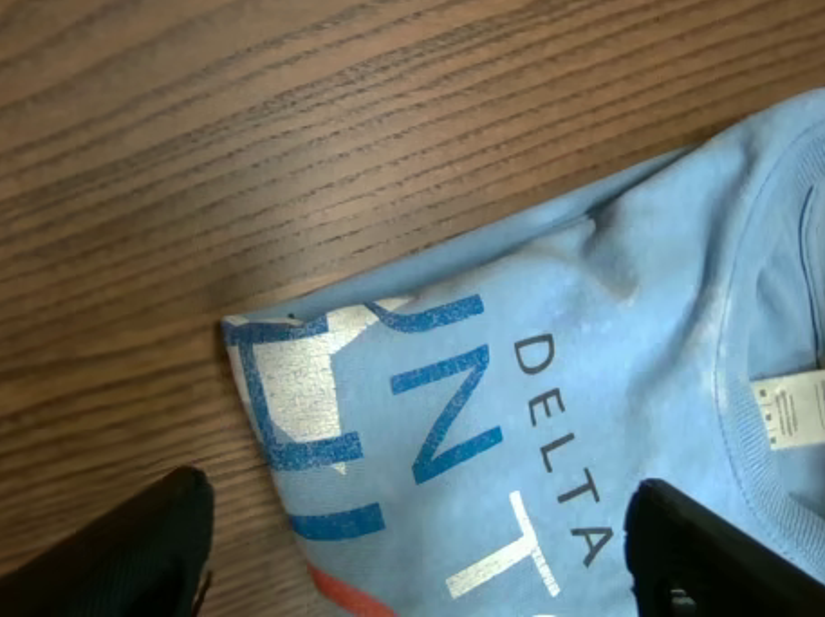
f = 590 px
- How far ahead along the tool axis is the light sky-blue T-shirt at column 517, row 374 from the TCP?
- 10.2 centimetres
- The light sky-blue T-shirt left of the gripper? Reply YES or NO.
- NO
